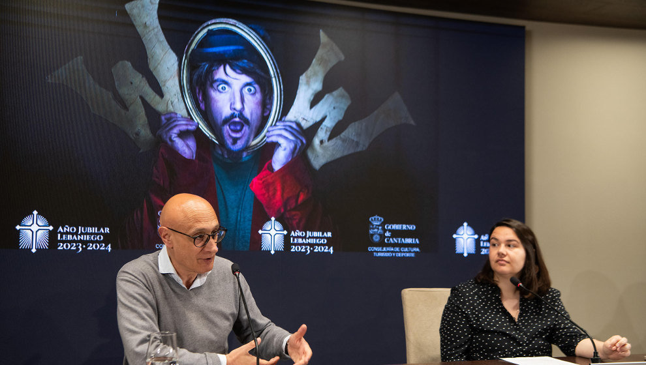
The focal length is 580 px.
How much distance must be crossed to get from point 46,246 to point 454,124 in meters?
2.71

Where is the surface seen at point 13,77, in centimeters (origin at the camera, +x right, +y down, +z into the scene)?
(-172, -58, 321)

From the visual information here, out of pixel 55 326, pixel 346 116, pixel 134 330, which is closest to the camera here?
pixel 134 330

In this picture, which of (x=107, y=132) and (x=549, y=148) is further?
(x=549, y=148)

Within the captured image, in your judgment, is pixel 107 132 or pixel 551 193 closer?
pixel 107 132

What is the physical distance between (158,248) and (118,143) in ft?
2.16

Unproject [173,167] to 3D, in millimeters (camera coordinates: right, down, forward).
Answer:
(-896, -88, 3482)

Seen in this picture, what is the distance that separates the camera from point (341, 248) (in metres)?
3.79

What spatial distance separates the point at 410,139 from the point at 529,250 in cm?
149

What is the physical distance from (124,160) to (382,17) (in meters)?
1.96

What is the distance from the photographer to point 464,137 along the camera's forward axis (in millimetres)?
4078

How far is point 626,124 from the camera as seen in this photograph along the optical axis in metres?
4.45

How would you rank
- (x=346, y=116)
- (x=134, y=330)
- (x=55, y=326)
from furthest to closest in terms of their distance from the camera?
1. (x=346, y=116)
2. (x=55, y=326)
3. (x=134, y=330)

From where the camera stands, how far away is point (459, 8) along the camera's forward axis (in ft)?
13.5

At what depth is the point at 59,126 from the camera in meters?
3.28

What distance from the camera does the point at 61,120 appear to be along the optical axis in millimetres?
3279

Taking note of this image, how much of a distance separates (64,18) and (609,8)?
367 centimetres

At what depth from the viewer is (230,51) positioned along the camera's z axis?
11.9ft

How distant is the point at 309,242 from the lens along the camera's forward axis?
3.73 metres

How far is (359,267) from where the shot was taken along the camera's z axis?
3816mm

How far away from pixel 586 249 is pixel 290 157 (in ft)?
7.75

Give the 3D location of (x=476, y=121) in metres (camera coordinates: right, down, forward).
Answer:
(1.09, -0.43, 4.11)
